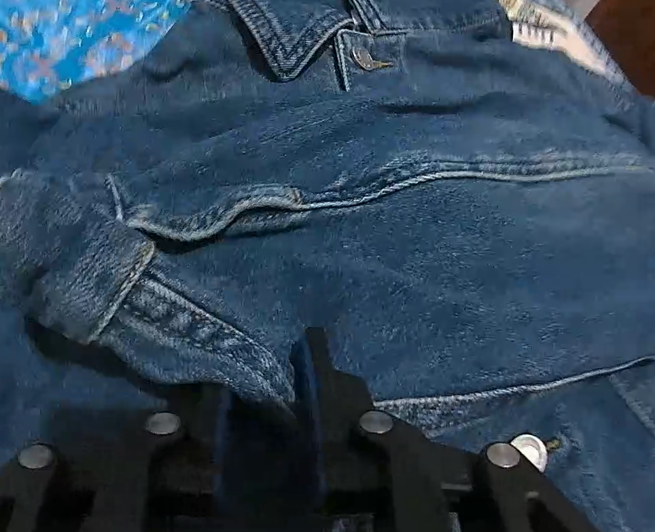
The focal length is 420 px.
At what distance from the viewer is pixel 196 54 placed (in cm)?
18.6

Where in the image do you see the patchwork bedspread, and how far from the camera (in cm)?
[62, 4], 18.9 cm

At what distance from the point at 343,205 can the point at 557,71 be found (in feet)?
0.720

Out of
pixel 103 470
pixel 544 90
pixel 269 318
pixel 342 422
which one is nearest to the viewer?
pixel 103 470

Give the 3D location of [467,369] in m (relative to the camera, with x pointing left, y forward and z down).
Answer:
(-0.045, 0.126, 0.033)

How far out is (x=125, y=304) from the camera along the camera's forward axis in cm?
10.7

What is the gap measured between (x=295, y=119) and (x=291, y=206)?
0.040 metres

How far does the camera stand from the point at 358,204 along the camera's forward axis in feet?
0.483

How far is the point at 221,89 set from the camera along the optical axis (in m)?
0.192

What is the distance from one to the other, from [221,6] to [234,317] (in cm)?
17.1

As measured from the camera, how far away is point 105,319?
0.105 meters

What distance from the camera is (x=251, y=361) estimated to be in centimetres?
11.4

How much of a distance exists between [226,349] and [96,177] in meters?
0.091

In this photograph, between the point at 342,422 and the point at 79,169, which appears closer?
the point at 342,422

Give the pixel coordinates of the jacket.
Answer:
[335,208]

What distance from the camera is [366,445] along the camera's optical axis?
76 millimetres

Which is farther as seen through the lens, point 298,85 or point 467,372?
point 298,85

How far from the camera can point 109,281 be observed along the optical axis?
10.5cm

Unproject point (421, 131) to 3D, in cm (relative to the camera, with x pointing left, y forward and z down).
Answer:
(-4.1, 16.8, -5.6)
